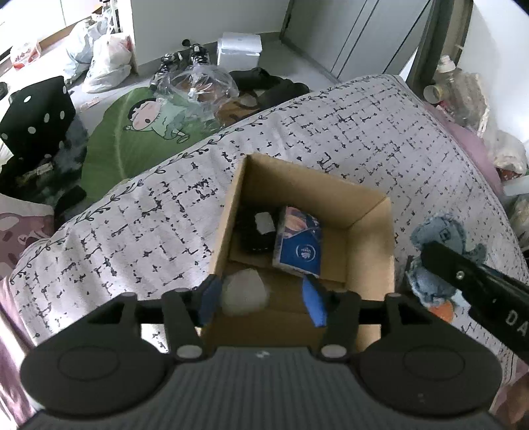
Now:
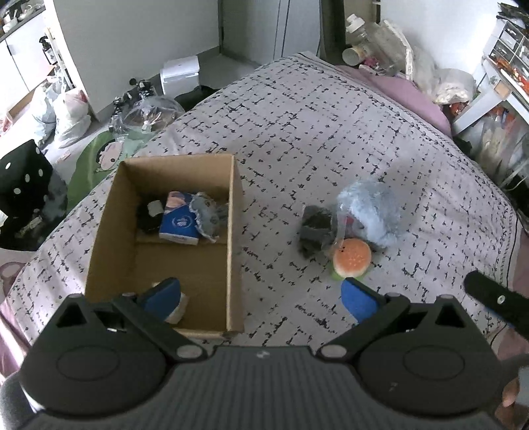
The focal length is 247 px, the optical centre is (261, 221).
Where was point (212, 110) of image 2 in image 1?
[321, 112]
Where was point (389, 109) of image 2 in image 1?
[466, 166]
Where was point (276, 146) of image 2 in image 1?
[383, 177]
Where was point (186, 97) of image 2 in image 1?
[240, 74]
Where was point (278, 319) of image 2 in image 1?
hidden
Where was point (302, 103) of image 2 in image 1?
[404, 136]
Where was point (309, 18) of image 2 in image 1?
[388, 35]
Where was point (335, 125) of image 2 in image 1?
[429, 170]
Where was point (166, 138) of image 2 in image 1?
[270, 129]
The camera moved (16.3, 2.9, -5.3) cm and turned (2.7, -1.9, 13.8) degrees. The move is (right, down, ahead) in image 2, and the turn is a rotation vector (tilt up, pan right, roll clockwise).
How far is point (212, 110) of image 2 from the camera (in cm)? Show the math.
Match in image 1: (321, 112)
Lens distortion: too large to triangulate
Depth ≈ 43.5 cm
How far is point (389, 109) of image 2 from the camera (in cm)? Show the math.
Match in image 1: (466, 166)
Lens distortion: too large to triangulate
Depth ≈ 46.5 cm
